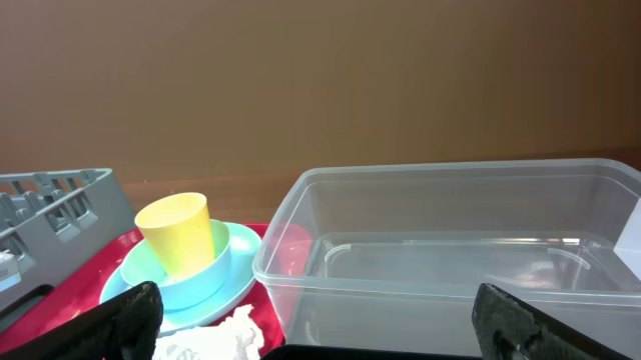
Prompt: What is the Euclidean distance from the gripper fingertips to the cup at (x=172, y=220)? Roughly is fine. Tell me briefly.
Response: The cup at (x=172, y=220) lies roughly 31 cm from the fingertips.

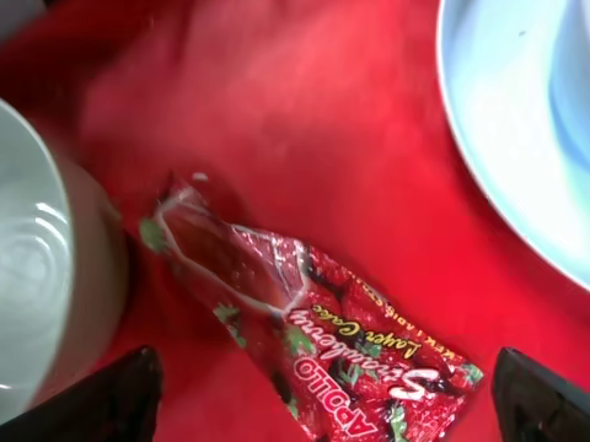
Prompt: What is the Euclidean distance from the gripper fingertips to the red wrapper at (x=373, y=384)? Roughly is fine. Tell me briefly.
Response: The red wrapper at (x=373, y=384) lies roughly 5 cm from the fingertips.

